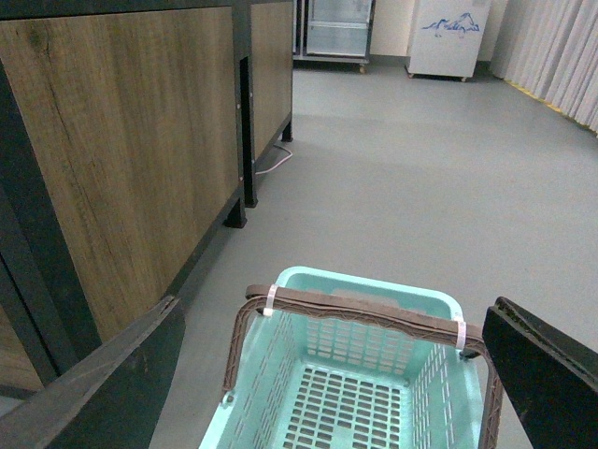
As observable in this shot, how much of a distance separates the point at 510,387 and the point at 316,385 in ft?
1.968

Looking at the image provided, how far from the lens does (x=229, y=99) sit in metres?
0.967

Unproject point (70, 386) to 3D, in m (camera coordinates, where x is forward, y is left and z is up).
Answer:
(0.066, 0.041, -0.028)

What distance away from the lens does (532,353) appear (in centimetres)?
8.2

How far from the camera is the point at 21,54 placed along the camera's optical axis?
0.349 m

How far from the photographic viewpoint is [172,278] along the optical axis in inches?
28.99

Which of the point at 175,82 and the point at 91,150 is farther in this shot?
the point at 175,82

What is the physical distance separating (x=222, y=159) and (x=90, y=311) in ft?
1.840

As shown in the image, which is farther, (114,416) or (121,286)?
(121,286)

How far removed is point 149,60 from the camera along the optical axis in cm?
56.2

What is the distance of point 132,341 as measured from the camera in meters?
0.077

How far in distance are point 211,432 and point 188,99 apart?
0.584m

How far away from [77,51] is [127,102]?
106mm

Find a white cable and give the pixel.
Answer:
(277,166)

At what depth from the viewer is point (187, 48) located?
68.9cm

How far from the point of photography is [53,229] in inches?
16.41

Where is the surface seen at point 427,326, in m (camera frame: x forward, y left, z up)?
(0.372, -0.129, -0.097)

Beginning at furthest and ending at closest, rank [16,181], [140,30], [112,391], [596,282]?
[596,282], [140,30], [16,181], [112,391]

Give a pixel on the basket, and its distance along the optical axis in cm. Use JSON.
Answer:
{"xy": [374, 285], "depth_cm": 59.6}
